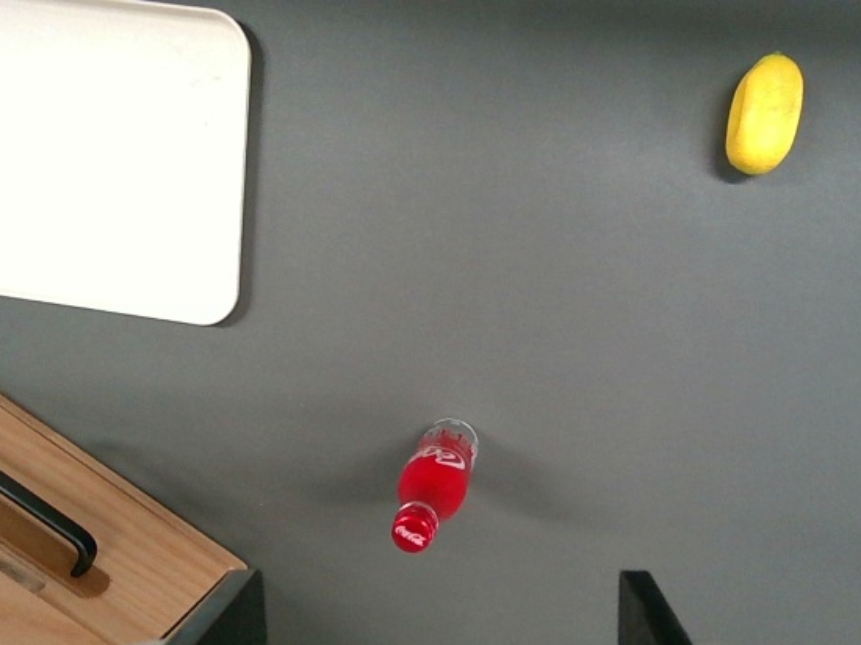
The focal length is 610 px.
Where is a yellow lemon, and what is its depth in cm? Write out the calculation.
Pixel: (766, 108)
Endpoints: (732, 107), (796, 120)
Span in pixels = √((796 − 732)² + (120 − 107)²) = 65 px
True span ≈ 4.9 cm
Distance from the camera = focal length × true span / span in pixels = 610 × 4.9 / 65 = 46.0 cm
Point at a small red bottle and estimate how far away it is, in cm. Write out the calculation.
Pixel: (435, 476)
Endpoints: (404, 468), (460, 502)
Span in pixels = √((460 − 404)² + (502 − 468)²) = 66 px
True span ≈ 5.0 cm
Distance from the camera = focal length × true span / span in pixels = 610 × 5.0 / 66 = 46.2 cm
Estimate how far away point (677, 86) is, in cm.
49.8
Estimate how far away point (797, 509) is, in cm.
56.2
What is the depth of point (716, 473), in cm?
56.1
